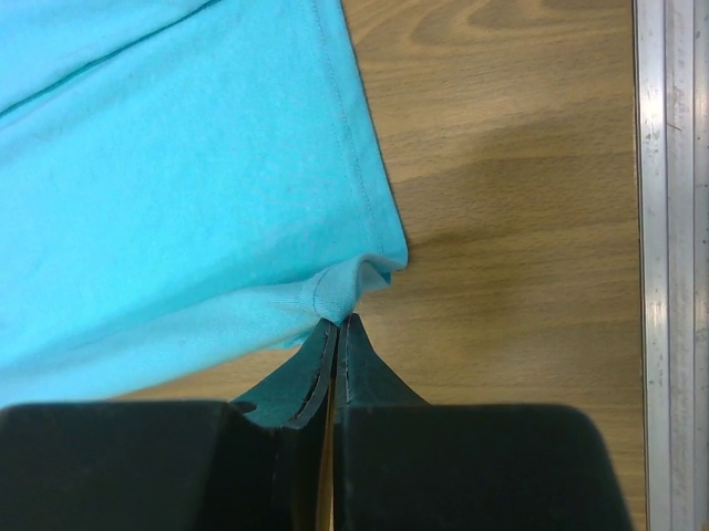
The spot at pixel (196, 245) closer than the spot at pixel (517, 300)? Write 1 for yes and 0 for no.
0

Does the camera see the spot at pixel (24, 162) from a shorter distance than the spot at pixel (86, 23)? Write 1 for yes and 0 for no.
0

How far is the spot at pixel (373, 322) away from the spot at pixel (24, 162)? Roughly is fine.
~22 cm

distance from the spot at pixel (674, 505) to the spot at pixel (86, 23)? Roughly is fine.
~36 cm

